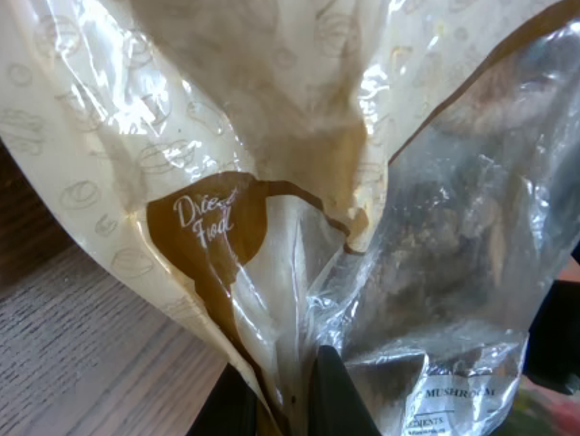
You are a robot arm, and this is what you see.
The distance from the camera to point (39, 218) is 12.2 centimeters.
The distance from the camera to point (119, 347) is 16.0 centimeters.
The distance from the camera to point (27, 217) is 11.9 centimeters.
